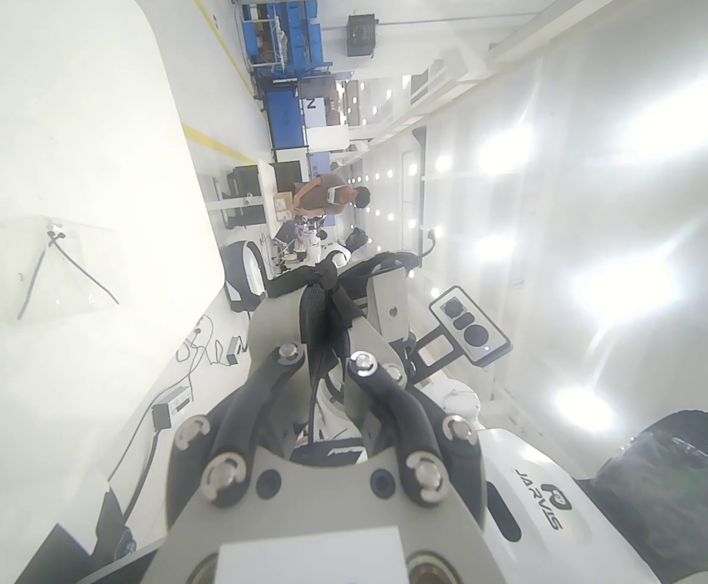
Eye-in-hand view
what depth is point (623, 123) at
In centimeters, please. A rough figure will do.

about 326 centimeters

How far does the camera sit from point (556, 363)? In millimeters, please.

about 3976 millimeters

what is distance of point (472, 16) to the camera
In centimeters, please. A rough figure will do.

about 470 centimeters

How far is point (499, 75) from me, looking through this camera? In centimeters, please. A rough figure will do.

about 461 centimeters

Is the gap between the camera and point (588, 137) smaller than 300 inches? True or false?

true

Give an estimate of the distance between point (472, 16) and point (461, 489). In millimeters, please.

about 6852 millimeters

